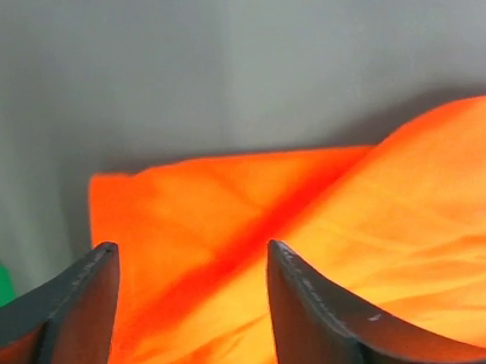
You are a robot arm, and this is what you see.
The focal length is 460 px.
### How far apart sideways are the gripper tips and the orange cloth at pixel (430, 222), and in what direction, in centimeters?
right by 12.5

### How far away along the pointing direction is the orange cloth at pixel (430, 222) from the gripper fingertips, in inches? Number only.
2.4

